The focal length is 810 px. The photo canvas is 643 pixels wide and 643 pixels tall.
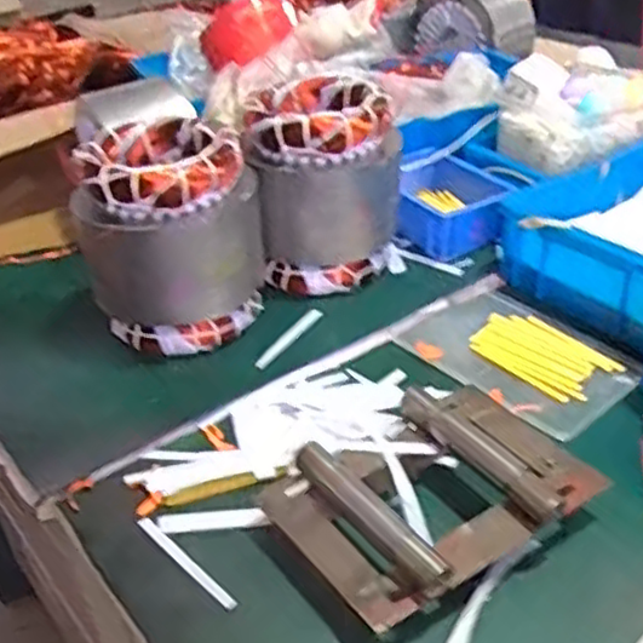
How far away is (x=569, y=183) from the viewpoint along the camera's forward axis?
80.0 centimetres

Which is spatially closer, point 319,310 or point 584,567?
point 584,567

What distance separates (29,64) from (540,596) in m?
1.076

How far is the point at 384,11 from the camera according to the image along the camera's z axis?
1.188 metres

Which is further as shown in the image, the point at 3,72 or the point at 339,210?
the point at 3,72

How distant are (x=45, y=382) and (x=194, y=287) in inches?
6.18

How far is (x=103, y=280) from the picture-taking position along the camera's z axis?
0.697 meters

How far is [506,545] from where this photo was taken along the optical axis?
50.1cm

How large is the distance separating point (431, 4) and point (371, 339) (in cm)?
69.4

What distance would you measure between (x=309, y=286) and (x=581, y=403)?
271mm

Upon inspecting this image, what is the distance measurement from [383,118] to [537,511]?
37.2 cm

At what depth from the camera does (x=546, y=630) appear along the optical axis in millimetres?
482

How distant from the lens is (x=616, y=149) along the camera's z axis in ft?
2.855

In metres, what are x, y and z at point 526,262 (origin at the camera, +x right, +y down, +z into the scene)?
(0.186, -0.052, 0.758)

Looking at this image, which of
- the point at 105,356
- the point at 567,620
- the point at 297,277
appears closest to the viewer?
the point at 567,620

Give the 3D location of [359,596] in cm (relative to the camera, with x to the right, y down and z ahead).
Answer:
(2.3, 16.6, 47.6)

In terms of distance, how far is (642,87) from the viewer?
0.876 meters

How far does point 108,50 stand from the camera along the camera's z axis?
3.984 ft

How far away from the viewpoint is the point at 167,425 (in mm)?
659

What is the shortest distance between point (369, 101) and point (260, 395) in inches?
11.16

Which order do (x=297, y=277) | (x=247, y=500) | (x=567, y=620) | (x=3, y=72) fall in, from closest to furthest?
(x=567, y=620), (x=247, y=500), (x=297, y=277), (x=3, y=72)

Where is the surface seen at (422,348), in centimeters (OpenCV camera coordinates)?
(8.6, 2.4, 70.1)
